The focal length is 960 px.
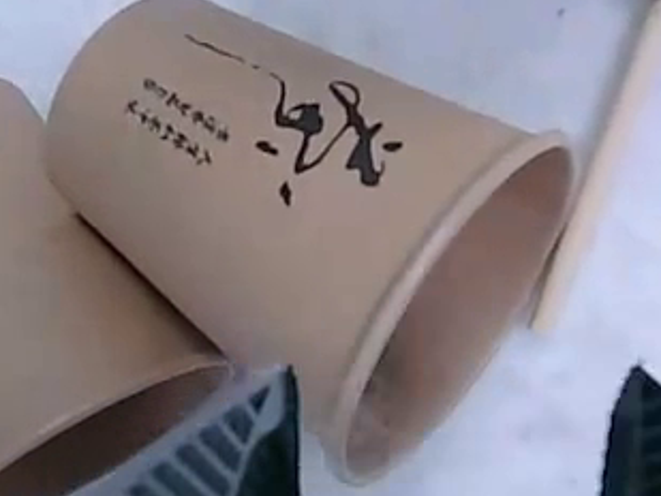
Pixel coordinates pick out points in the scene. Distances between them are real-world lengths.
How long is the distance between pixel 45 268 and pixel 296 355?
6.8 centimetres

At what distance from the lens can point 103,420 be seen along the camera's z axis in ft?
0.824

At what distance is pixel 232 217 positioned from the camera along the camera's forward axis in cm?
16.1

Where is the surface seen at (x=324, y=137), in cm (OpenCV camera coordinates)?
(-0.1, -1.8, 15.9)

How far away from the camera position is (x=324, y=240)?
0.151 metres

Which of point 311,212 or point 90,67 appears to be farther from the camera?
point 90,67

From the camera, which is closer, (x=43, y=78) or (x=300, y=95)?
(x=300, y=95)

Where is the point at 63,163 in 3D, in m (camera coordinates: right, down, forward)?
(-0.052, -0.017, 0.190)

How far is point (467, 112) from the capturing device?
0.162 metres

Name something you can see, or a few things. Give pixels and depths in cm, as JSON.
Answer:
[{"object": "printed cup", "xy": [291, 227], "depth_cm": 15.5}]

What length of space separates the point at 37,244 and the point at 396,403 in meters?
0.080

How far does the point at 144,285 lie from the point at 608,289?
3.85 inches

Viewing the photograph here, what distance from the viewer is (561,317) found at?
207 mm

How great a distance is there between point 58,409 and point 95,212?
3.8 cm

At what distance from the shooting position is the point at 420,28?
0.685ft

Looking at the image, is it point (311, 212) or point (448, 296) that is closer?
point (311, 212)

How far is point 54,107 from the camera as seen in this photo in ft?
0.615

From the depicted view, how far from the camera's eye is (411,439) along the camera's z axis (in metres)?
0.196
